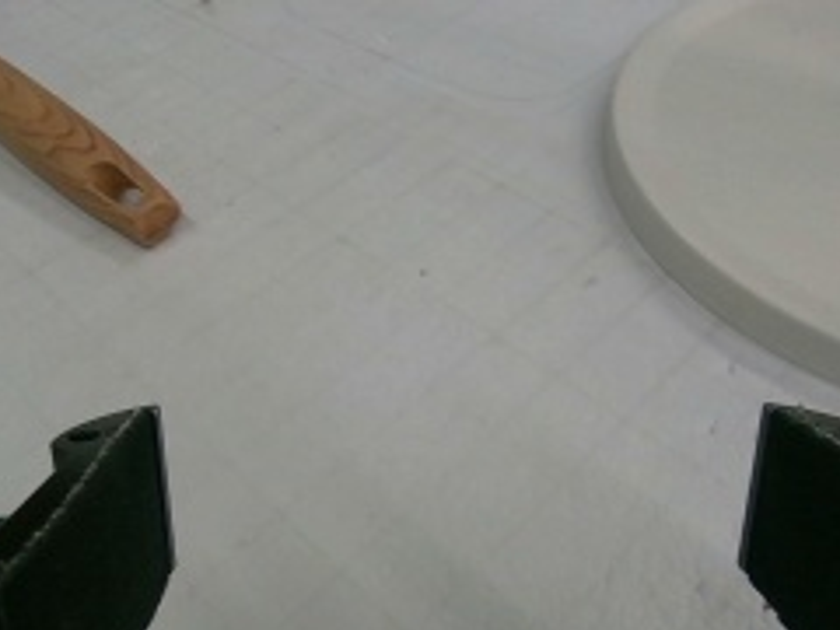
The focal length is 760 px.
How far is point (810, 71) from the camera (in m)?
0.233
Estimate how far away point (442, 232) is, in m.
0.217
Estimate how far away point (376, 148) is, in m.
0.246
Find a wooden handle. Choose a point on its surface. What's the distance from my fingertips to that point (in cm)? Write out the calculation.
Where the fingertips would meet: at (437, 463), depth ≈ 11.2 cm
Wooden handle: at (54, 141), depth ≈ 23.2 cm
Forward = object depth − fingertip depth = 23.2 − 11.2 = 12.0 cm
Right of the fingertips ≈ -10.8 cm
Down from the fingertips ≈ -9.2 cm
Distance = √(forward² + right² + down²) = √(12.0² + (-10.8)² + (-9.2)²) = 18.6 cm
